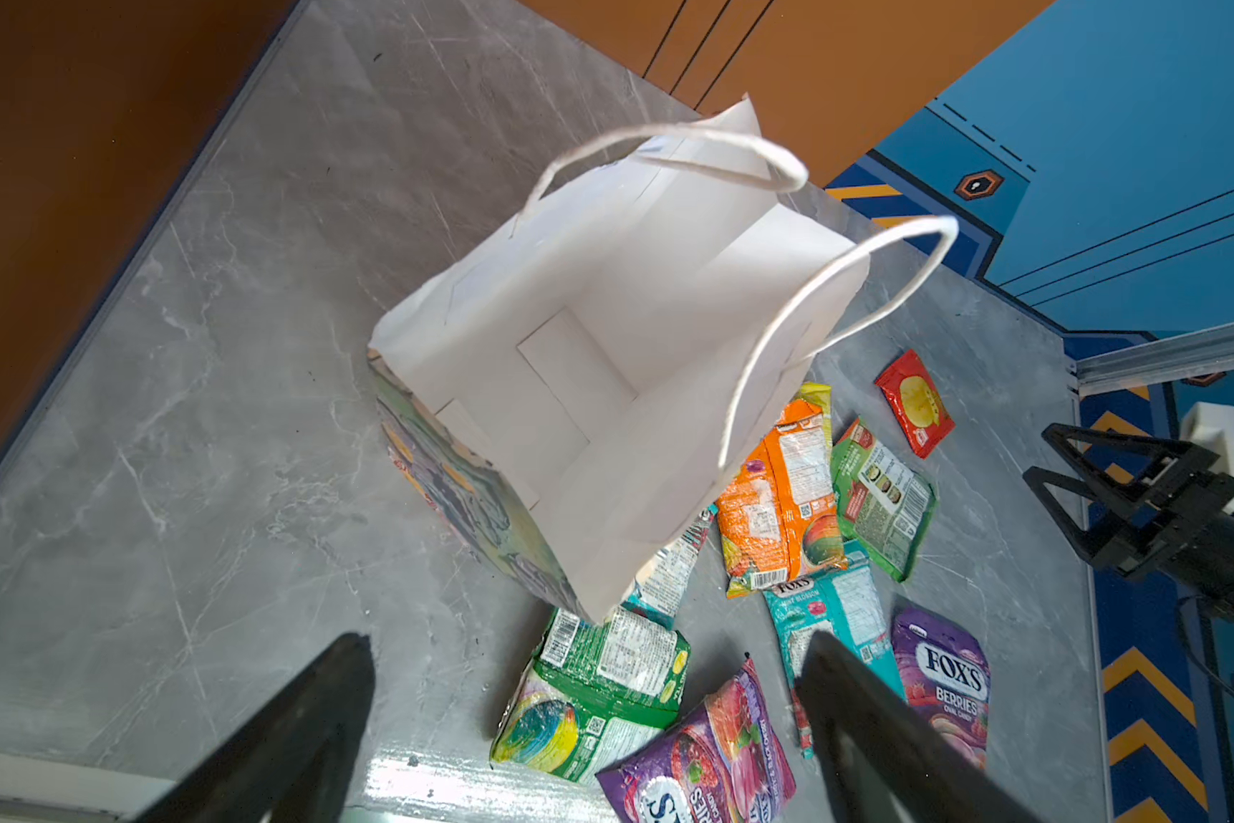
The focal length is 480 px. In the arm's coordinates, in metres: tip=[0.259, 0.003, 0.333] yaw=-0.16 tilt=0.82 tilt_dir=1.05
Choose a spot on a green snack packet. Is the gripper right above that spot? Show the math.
Green snack packet: at (598, 699)
Going straight down, the gripper lands at: (449, 566)
Error right in the image ≈ 0.112 m
Error up in the image ≈ -0.089 m
Image right, in the arm's axes = (cos(yaw), sin(yaw)) = (cos(-0.16), sin(-0.16)) = (0.987, -0.159)
Image up, in the arm's axes = (-sin(yaw), cos(yaw)) = (0.159, 0.987)
Move = error right × image right + error up × image up = 0.112 × (0.987, -0.159) + (-0.089) × (0.159, 0.987) = (0.096, -0.106) m
Target = tip + move = (0.259, 0.003) + (0.096, -0.106) = (0.355, -0.103) m
Distance to move = √(0.096² + (-0.106)²) = 0.143 m
Lined up (within 0.02 m)? 0.143 ≥ 0.02, so no
